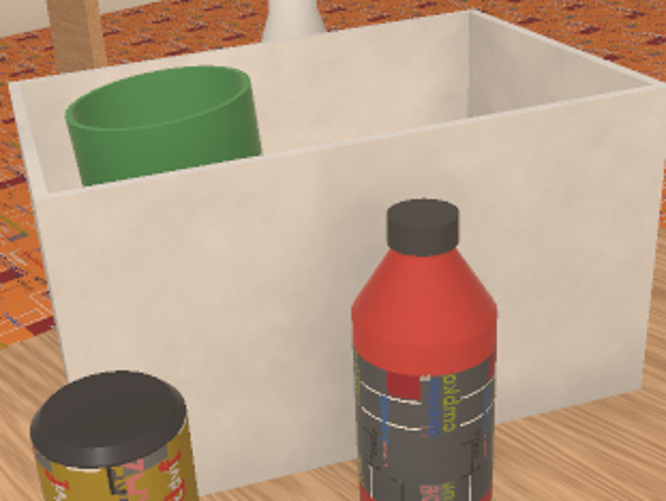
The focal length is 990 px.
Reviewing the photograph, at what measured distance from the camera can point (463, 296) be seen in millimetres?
417

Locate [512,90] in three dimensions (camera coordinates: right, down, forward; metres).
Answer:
(0.108, -0.097, 0.616)

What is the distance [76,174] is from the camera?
599 millimetres

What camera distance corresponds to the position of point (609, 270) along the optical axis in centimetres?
51.8

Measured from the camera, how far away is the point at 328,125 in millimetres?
646

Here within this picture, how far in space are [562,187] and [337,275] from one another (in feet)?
0.383

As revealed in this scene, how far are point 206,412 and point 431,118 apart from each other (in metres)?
0.289

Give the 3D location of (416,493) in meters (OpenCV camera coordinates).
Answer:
(0.037, 0.108, 0.444)

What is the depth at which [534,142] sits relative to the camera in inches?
18.56

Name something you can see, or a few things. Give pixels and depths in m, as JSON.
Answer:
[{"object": "bottle", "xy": [425, 380], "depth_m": 0.418}]

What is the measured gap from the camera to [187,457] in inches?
12.94

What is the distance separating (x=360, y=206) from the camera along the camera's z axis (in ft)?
1.487

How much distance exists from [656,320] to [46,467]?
426mm

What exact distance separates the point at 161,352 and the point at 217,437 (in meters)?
0.058

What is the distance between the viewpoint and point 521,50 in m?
0.597
